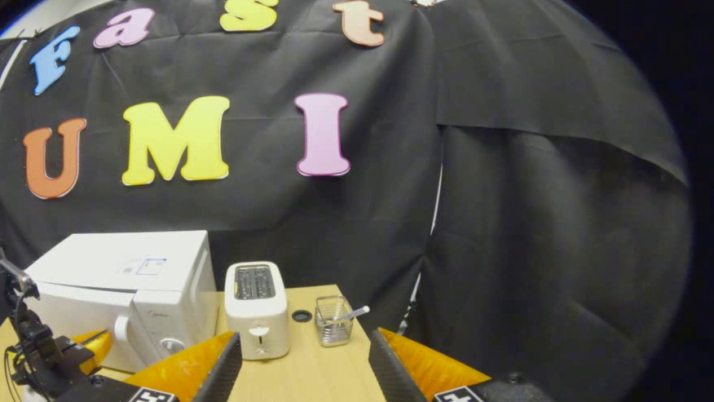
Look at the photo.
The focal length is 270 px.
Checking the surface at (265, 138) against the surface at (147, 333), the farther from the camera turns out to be the surface at (265, 138).
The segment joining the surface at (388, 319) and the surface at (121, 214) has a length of 1190 mm.
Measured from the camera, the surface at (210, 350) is 95 mm away.
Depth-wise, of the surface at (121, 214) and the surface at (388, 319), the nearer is the surface at (121, 214).
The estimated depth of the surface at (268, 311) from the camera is 433 mm.
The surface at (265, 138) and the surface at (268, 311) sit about 591 mm from each other.
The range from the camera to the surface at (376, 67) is 822 mm.
